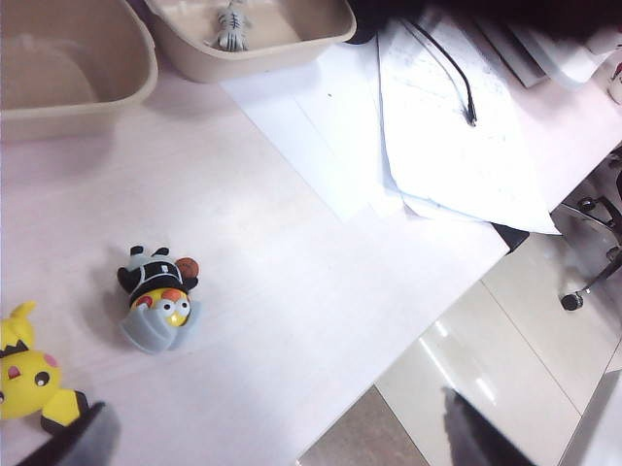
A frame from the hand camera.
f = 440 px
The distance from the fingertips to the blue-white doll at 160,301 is 15.3 centimeters.
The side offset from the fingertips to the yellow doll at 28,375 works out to 11.9 centimeters to the left.
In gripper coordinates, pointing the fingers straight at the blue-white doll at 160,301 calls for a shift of 7.4 centimeters to the left and 6.3 centimeters down.
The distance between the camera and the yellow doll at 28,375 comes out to 19.4 centimeters.
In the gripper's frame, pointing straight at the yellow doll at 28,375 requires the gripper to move down.
